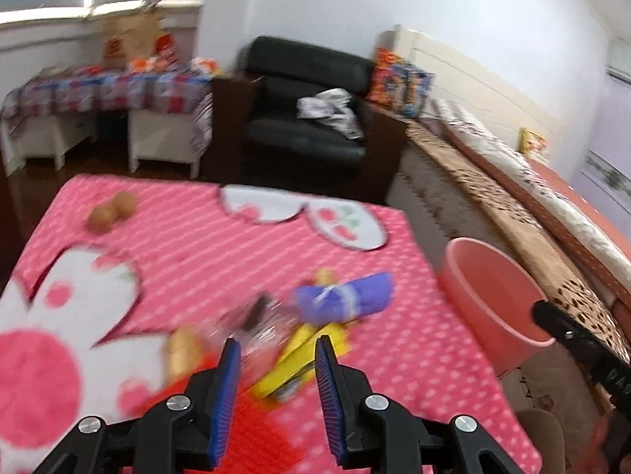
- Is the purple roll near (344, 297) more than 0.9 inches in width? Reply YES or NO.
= YES
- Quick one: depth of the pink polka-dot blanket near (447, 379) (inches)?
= 9.9
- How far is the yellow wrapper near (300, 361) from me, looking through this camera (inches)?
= 8.4
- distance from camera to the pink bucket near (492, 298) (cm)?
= 44.0
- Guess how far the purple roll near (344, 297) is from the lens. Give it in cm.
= 26.8
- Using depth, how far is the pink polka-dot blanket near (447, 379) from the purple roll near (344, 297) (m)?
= 0.138
